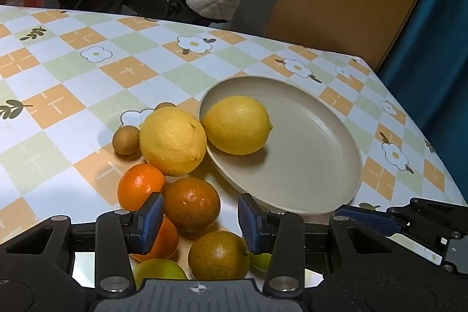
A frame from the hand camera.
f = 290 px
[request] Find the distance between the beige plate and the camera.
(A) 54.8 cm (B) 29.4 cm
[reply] B
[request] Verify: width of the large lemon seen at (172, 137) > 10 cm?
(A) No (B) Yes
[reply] A
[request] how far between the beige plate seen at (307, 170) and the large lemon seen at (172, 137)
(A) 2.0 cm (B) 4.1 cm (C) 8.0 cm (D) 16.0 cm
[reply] D
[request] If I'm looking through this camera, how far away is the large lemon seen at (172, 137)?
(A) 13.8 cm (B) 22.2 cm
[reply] B
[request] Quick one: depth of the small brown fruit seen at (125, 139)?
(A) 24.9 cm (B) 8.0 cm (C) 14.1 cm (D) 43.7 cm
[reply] A
